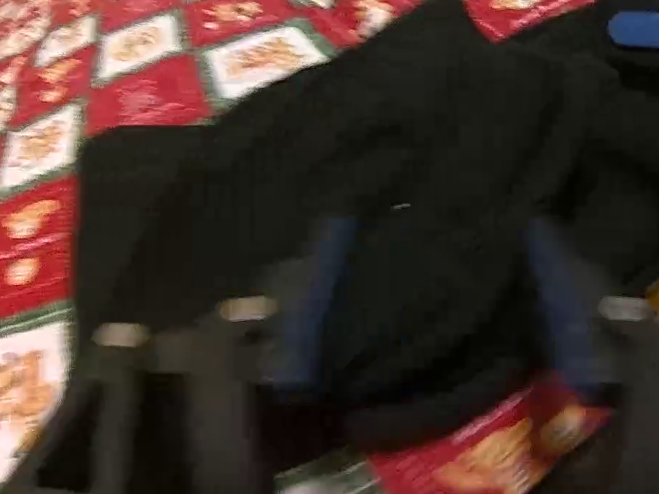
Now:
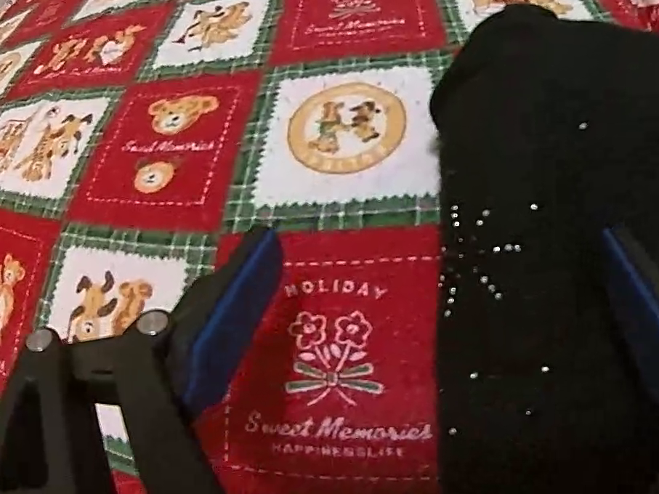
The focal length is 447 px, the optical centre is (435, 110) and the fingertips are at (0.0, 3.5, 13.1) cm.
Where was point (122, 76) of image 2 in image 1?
out of view
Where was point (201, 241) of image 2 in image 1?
[71, 303]
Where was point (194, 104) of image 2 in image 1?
[38, 209]
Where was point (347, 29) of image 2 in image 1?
[136, 121]
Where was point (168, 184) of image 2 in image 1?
[38, 272]
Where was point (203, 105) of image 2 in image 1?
[45, 208]
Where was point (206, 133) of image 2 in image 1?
[54, 227]
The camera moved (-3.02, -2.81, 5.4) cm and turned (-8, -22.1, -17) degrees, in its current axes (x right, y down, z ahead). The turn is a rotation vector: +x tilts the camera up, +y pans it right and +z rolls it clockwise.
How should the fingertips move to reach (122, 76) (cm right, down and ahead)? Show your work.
In image 1: out of view, so can't triangulate
Depth by eye ≈ 22.6 cm
Right of the camera ≈ -19.3 cm
Down from the camera ≈ -2.1 cm
Offset = (right, down, depth) - fingertips = (-19.3, -2.1, 22.6) - (0.0, 3.5, 13.1) = (-19.3, -5.6, 9.5) cm
Between the fingers? no
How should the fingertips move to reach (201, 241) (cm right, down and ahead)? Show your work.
In image 1: (71, 303)
Lens distortion: large, but it mostly cancels out here
With the camera's turn undone = (71, 303) rotated by (8, 22.1, 17) degrees = (281, 137)
Shift in y = 137 - 241 = -104 px
Pixels from centre = 137 - 110 = 27 px
Depth = (focal length * move down - pixels from centre * move ahead) / shift = (447 * (-2.81) - 27 * 5.4) / (-104) = (-1256.07 - 145.8) / (-104) = -1401.87 / (-104) = 13.5 cm
Right of the camera ≈ -8.1 cm
Down from the camera ≈ 4.6 cm
Offset = (right, down, depth) - fingertips = (-8.1, 4.6, 13.5) - (0.0, 3.5, 13.1) = (-8.1, 1.1, 0.4) cm
Between the fingers? no
